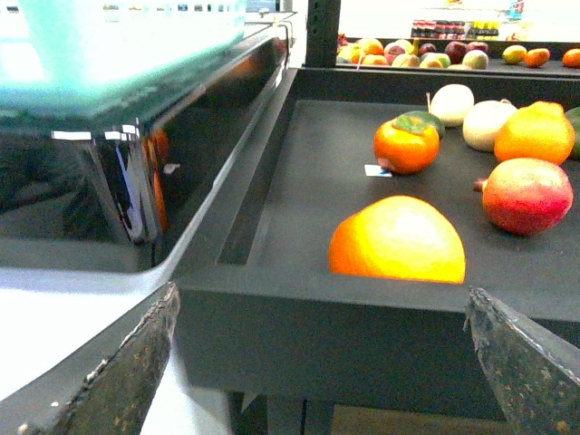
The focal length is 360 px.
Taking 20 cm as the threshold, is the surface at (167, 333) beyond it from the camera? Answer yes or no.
no

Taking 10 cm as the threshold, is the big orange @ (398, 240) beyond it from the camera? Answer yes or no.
yes

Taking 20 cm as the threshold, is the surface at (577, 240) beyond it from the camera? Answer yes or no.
yes

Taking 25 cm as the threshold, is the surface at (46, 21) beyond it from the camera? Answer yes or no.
no

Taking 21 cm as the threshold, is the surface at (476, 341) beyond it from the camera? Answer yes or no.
no

